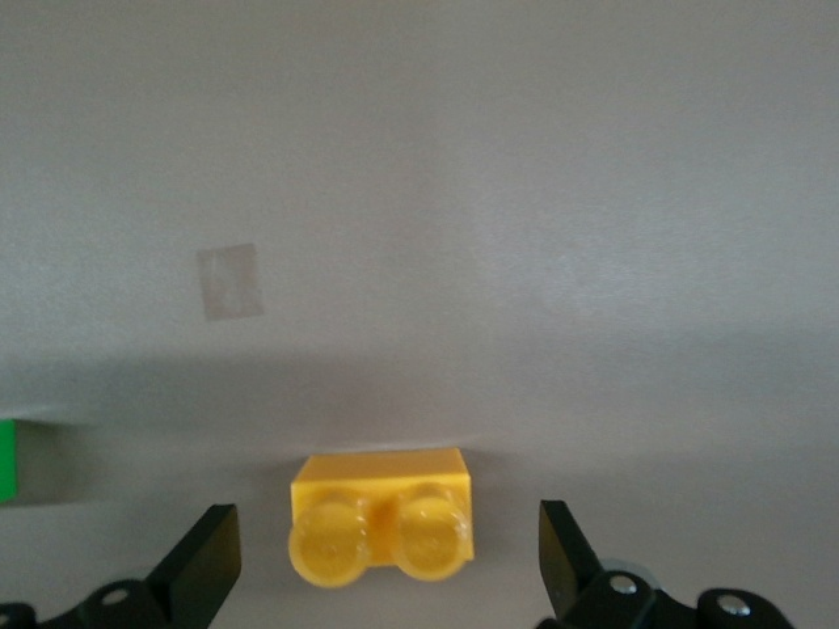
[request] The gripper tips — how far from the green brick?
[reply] approximately 157 mm
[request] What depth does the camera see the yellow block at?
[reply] approximately 175 mm
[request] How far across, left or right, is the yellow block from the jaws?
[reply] left: 8 mm
